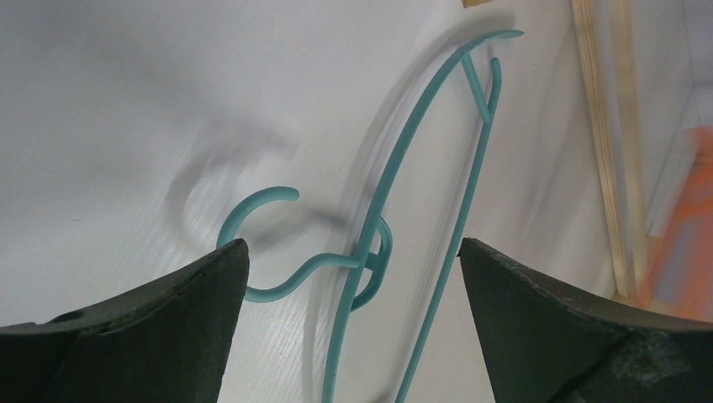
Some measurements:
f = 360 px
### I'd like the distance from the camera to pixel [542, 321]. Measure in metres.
~0.084 metres.

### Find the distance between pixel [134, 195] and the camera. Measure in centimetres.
~15.5 centimetres.

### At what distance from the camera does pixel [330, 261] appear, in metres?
~0.205 metres.

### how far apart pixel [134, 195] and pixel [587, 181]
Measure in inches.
~18.7 inches.

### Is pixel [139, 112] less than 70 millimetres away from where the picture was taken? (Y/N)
N.

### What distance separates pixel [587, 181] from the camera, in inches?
~17.4 inches.

